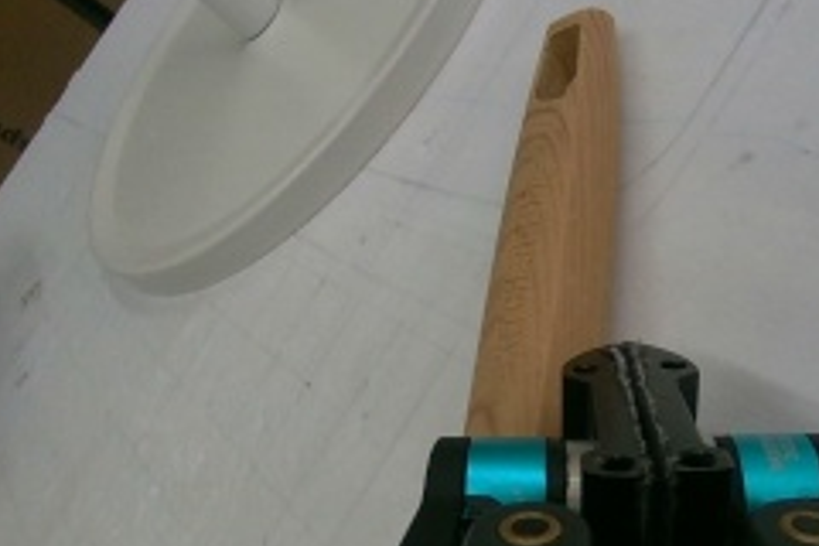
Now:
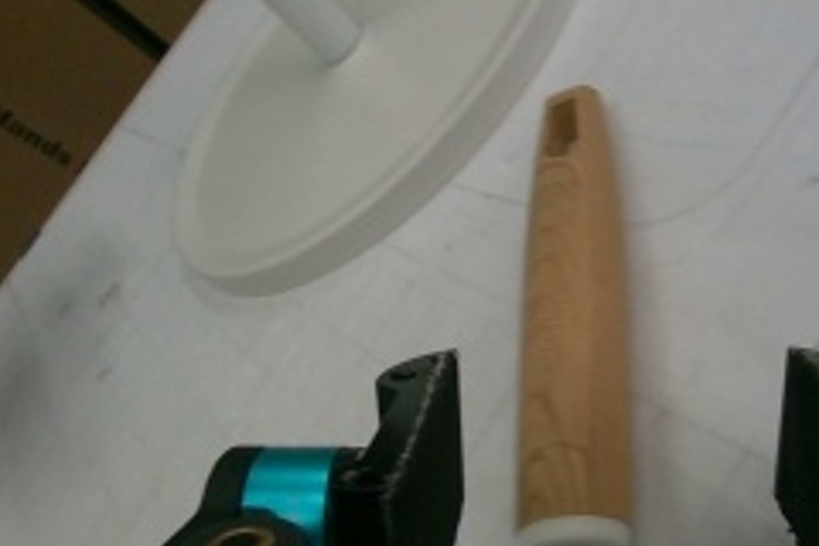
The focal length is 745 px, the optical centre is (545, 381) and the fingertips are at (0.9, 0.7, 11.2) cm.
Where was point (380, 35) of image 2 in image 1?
[298, 5]
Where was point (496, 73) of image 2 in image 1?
[411, 44]
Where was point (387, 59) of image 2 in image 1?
[305, 31]
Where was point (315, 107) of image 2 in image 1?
[233, 85]
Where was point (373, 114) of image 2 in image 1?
[290, 90]
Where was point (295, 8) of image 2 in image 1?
out of view
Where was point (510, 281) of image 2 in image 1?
[424, 276]
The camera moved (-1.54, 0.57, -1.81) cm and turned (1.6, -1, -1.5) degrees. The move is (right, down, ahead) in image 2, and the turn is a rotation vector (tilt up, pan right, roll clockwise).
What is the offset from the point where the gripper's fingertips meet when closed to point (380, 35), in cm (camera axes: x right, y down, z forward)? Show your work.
Match in image 1: (298, 5)
Lens distortion: small
Without the rotation = (298, 5) rotated by (-1.6, 1, 1.5) degrees = (325, 27)
Shift in x = 325 - 380 = -55 px
Pixels from centre = 325 - 545 = -220 px
Depth = (focal length * move right - pixels from centre * move ahead) / shift = (745 * (-1.54) - (-220) * (-1.81)) / (-55) = (-1147.3 - 398.2) / (-55) = -1545.5 / (-55) = 28.1 cm
Right of the camera = (x - centre x) * depth / focal length = (380 - 545) * 28.1 / 745 = -6.2 cm
Down from the camera = (y - centre y) * depth / focal length = (35 - 381) * 28.1 / 745 = -13.1 cm
Offset = (right, down, depth) - fingertips = (-6.2, -13.1, 28.1) - (0.9, 0.7, 11.2) = (-7.1, -13.8, 16.9) cm
Between the fingers? no
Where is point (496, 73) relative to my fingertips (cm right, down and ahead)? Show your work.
Match in image 1: (411, 44)
Lens distortion: small
Without the rotation = (411, 44) rotated by (-1.6, 1, 1.5) degrees = (434, 67)
Shift in x = 434 - 496 = -62 px
Pixels from centre = 434 - 545 = -111 px
Depth = (focal length * move right - pixels from centre * move ahead) / shift = (745 * (-1.54) - (-111) * (-1.81)) / (-62) = (-1147.3 - 200.91) / (-62) = -1348.21 / (-62) = 21.7 cm
Right of the camera = (x - centre x) * depth / focal length = (496 - 545) * 21.7 / 745 = -1.4 cm
Down from the camera = (y - centre y) * depth / focal length = (73 - 381) * 21.7 / 745 = -9.0 cm
Offset = (right, down, depth) - fingertips = (-1.4, -9.0, 21.7) - (0.9, 0.7, 11.2) = (-2.3, -9.7, 10.5) cm
Between the fingers? no
